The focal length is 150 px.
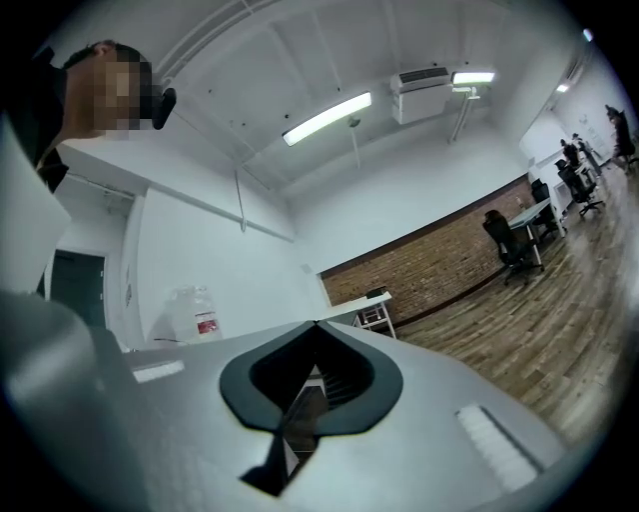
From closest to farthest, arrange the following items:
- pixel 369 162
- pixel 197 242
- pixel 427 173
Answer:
pixel 197 242
pixel 427 173
pixel 369 162

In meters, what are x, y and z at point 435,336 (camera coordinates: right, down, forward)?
(1.390, 1.025, 1.386)

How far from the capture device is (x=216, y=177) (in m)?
1.389

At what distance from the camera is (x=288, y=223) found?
2.676 m

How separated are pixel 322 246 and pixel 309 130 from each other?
5.820 feet

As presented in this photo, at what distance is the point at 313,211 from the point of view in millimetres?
2810

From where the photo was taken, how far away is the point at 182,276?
2.674 feet

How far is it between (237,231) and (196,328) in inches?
46.03

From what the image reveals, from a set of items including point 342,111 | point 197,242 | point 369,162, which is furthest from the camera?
point 369,162

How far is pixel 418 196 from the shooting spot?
2180 millimetres

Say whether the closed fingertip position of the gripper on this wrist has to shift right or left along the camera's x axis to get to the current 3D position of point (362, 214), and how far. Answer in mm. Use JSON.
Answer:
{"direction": "right", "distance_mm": 754}

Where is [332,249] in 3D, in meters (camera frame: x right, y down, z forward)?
(0.240, -0.015, 2.585)

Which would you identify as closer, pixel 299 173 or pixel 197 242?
pixel 197 242

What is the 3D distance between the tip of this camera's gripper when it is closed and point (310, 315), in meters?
2.205

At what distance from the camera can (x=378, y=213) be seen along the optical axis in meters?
2.387

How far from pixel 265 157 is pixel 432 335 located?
332.5 cm

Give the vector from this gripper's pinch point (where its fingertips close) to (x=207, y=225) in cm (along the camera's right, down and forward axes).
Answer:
(-99.3, -27.5, 105.7)

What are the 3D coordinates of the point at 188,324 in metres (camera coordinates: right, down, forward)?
(-0.584, 0.331, 0.508)

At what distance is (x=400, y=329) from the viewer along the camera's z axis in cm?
203.9

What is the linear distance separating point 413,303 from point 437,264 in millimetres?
736

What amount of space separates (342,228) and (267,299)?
5.550 feet

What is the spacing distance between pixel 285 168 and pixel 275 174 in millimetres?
213

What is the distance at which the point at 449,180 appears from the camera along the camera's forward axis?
1998 millimetres

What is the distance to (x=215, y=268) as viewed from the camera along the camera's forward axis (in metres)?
1.093

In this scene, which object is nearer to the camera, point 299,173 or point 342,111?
point 342,111

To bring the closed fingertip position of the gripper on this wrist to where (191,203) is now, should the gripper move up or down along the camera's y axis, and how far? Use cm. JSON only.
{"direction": "up", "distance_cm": 46.5}

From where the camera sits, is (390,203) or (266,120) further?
(390,203)
